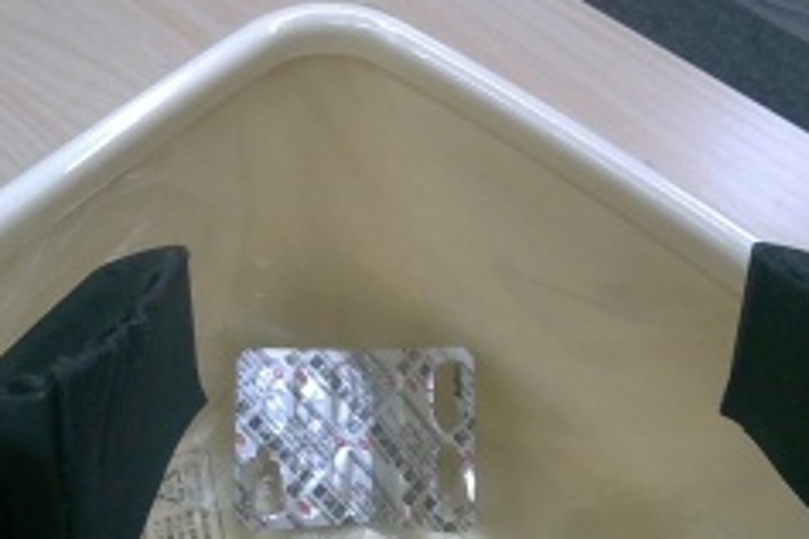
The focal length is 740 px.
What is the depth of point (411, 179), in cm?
20.3
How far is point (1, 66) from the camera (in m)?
0.367
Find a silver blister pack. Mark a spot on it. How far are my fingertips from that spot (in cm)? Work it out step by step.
Where the fingertips would meet: pixel (453, 274), depth ≈ 11.2 cm
Silver blister pack: pixel (353, 417), depth ≈ 24.8 cm
Ahead = object depth − fingertip depth = 24.8 − 11.2 = 13.6 cm
Right of the fingertips ≈ -2.3 cm
Down from the fingertips ≈ 5.6 cm
Straight-line distance = √(ahead² + right² + down²) = √(13.6² + (-2.3)² + 5.6²) = 14.9 cm
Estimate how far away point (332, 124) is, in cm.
19.9
